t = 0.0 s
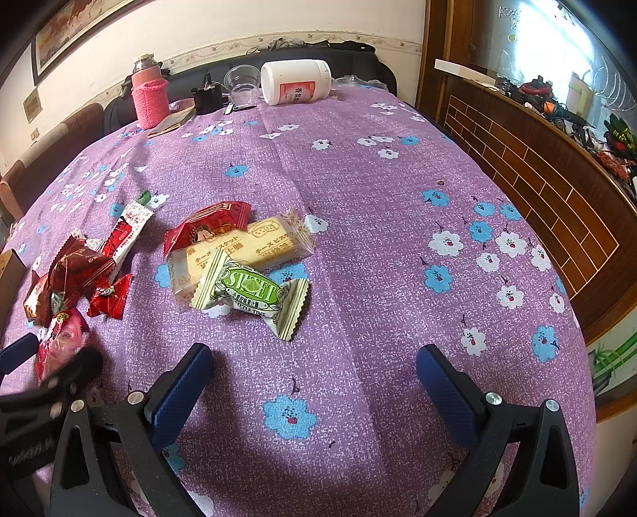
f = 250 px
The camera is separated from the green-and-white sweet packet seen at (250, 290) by 11.2cm.
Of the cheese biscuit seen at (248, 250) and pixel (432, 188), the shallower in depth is the cheese biscuit seen at (248, 250).
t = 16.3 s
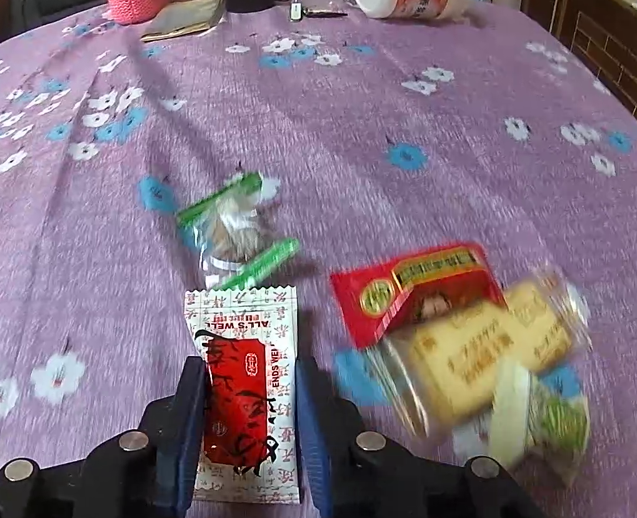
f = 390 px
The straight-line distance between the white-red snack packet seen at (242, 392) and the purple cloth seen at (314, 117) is 17.0cm.
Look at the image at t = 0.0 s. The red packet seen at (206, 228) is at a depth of 15.1cm.
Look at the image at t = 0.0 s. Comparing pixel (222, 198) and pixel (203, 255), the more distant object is pixel (222, 198).
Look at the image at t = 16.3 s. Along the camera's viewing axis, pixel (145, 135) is 19.1cm out.
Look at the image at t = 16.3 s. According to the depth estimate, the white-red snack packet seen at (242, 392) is 11.3cm from the camera.
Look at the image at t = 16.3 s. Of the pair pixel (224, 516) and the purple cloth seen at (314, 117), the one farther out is the purple cloth seen at (314, 117).
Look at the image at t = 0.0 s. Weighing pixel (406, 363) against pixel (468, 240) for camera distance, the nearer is pixel (406, 363).
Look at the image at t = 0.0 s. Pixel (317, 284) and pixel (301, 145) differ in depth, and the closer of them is pixel (317, 284).
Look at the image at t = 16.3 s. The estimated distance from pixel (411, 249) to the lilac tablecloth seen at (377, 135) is 8.2cm.
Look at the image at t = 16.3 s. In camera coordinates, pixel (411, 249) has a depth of 16.4cm.
